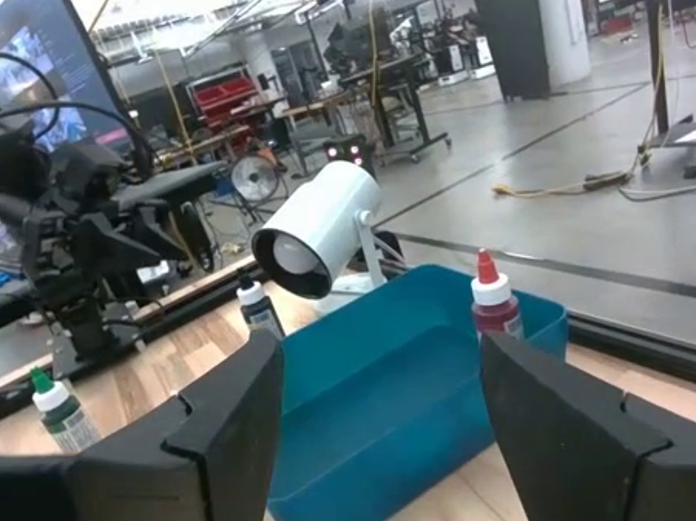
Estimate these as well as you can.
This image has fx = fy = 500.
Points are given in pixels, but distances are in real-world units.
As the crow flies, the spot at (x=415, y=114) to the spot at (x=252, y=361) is 5.29 m.
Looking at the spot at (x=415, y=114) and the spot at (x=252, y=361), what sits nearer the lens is the spot at (x=252, y=361).
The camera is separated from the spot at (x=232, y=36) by 4.48 m.
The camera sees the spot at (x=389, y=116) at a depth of 5.14 m.
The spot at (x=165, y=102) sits 4.47 m from the camera.
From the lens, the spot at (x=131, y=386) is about 0.63 m away.
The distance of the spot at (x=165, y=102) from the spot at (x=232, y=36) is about 0.85 m.
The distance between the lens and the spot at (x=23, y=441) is 0.58 m.
